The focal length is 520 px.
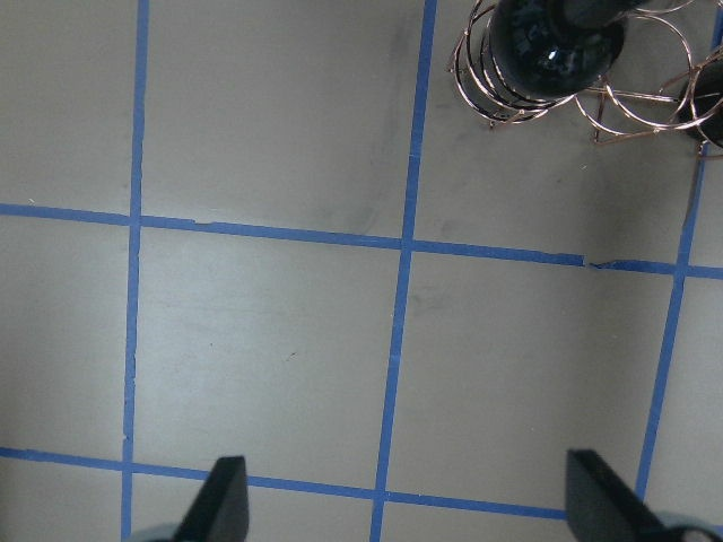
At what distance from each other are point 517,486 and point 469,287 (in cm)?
19.4

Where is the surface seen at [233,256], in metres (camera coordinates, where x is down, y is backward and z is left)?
(-0.010, -0.469, 0.121)

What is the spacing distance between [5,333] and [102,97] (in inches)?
9.49

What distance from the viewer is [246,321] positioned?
0.48 meters

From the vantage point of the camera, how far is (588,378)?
0.47 m

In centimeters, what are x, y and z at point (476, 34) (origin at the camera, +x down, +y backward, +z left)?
(-19.3, -43.2, -8.9)

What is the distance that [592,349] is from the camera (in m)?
0.46

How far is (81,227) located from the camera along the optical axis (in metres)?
0.47

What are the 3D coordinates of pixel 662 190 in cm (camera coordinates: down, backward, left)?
(-6.6, -44.1, -24.9)

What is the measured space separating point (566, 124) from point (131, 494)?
1.731 ft

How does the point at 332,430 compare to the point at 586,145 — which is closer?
the point at 586,145

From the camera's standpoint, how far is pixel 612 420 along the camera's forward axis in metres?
0.47

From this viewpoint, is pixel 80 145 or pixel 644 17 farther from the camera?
pixel 80 145

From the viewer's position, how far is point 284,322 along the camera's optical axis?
475 millimetres

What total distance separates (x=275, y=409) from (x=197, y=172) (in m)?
0.23

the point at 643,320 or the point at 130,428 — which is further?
the point at 130,428

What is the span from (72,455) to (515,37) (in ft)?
1.73

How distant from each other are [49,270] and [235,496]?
17.25 inches

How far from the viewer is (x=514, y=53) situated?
11.03 inches

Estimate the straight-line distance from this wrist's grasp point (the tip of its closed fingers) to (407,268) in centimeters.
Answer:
30.9

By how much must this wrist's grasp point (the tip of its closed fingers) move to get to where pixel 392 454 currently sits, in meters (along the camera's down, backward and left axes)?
(0.114, -0.328, -0.012)

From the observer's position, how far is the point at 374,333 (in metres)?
0.47

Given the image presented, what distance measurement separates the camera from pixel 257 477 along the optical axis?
1.633 feet

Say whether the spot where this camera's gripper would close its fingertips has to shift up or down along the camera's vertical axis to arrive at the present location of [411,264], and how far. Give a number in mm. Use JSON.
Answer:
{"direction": "up", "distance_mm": 63}

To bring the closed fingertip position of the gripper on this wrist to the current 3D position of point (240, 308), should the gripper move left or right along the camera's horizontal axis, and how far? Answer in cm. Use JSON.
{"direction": "left", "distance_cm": 12.7}

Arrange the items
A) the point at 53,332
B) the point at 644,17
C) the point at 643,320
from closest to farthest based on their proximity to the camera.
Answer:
the point at 644,17
the point at 643,320
the point at 53,332

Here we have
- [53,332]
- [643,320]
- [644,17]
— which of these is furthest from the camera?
[53,332]
